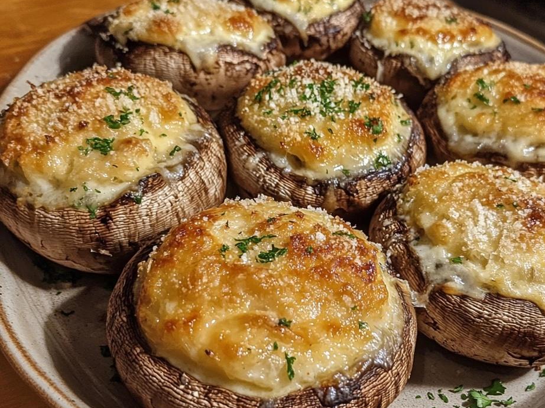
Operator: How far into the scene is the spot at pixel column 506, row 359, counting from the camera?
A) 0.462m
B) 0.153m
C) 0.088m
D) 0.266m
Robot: D
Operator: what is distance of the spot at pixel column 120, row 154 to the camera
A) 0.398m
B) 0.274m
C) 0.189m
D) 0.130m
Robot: B
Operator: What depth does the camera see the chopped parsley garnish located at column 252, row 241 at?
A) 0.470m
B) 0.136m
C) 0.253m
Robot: C
